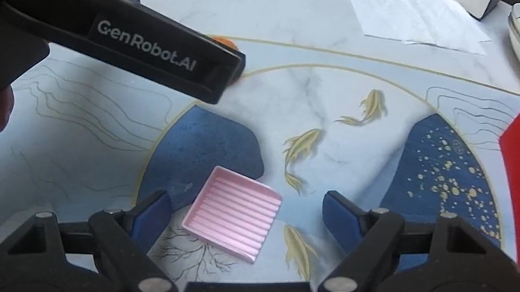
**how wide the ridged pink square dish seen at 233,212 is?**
4.4 centimeters.

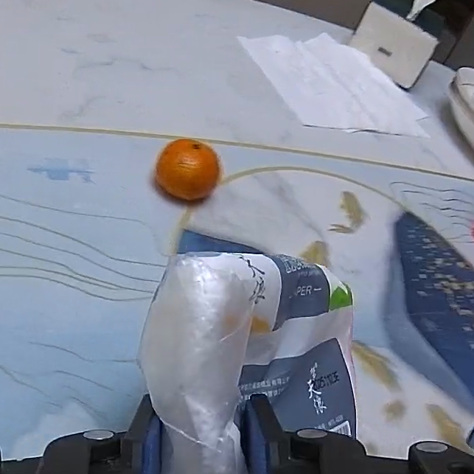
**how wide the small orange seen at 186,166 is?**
3.5 centimeters.

